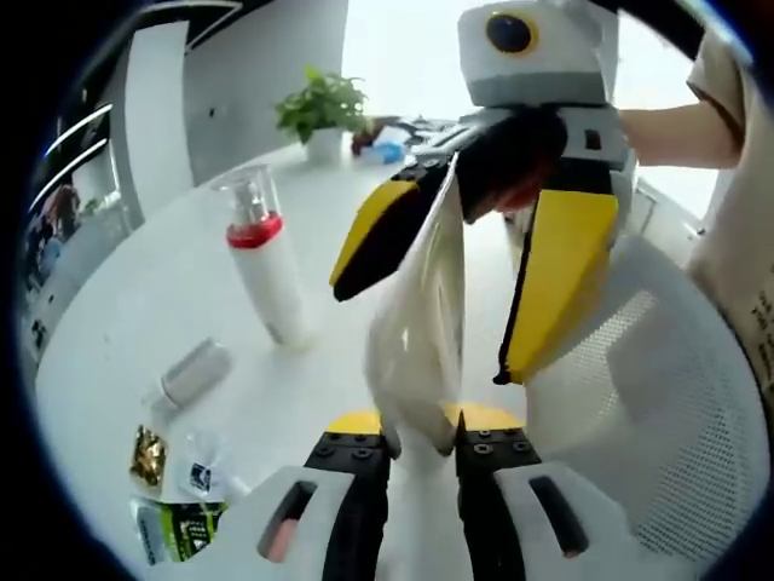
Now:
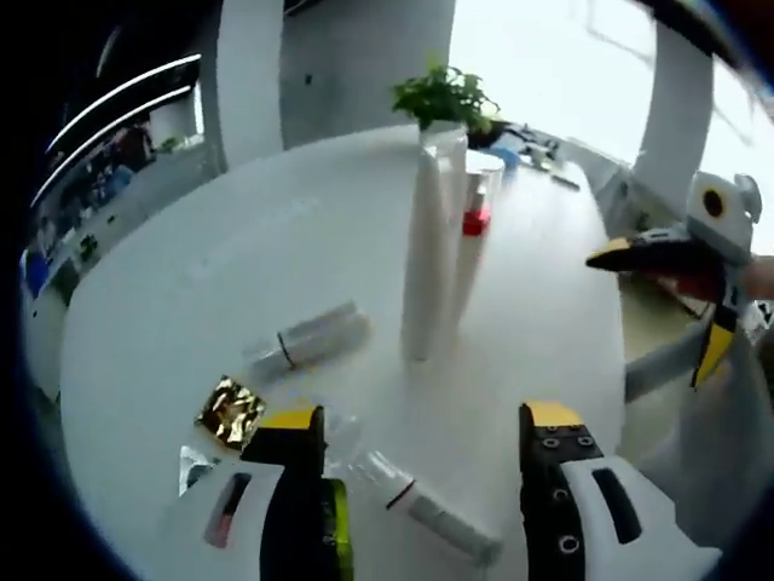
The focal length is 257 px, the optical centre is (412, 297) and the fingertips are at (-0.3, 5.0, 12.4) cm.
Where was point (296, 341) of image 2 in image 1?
[174, 384]
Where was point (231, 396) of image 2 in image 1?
[146, 442]
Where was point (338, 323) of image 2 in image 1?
[202, 360]
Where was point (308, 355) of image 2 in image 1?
[186, 393]
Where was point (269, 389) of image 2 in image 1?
[167, 429]
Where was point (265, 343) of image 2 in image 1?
[154, 389]
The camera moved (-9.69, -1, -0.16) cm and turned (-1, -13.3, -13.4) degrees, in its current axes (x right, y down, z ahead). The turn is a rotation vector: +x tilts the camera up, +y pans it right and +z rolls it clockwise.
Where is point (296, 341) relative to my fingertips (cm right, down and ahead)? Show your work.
Match in image 1: (174, 384)
Lens distortion: too large to triangulate
Depth by eye ≈ 20.1 cm
Right of the camera ≈ -9.8 cm
Down from the camera ≈ 3.8 cm
From the fingertips = (right, down, depth) - fingertips = (-9.8, 3.8, 20.1) - (-0.3, 5.0, 12.4) = (-9.5, -1.2, 7.7) cm
Between the fingers? no
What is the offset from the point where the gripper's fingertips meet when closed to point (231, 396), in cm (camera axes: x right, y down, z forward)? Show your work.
Match in image 1: (146, 442)
Lens distortion: too large to triangulate
Depth by eye ≈ 17.9 cm
Right of the camera ≈ -16.5 cm
Down from the camera ≈ 9.0 cm
From the fingertips = (right, down, depth) - fingertips = (-16.5, 9.0, 17.9) - (-0.3, 5.0, 12.4) = (-16.2, 4.0, 5.5) cm
Between the fingers? no
